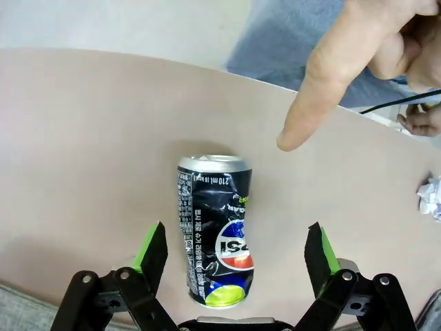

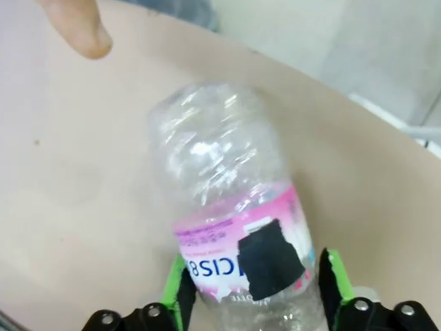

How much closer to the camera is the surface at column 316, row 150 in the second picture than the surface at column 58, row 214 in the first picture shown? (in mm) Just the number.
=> 38
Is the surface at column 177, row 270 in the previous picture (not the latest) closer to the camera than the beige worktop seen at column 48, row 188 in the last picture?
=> no
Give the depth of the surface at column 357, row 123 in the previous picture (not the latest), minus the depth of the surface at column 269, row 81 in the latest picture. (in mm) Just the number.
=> 74
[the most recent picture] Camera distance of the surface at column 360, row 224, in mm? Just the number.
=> 145
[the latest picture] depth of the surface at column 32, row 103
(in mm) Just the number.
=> 158
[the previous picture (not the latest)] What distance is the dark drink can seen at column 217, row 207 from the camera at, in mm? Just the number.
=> 161
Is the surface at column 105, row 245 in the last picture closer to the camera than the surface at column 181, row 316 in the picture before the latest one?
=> yes
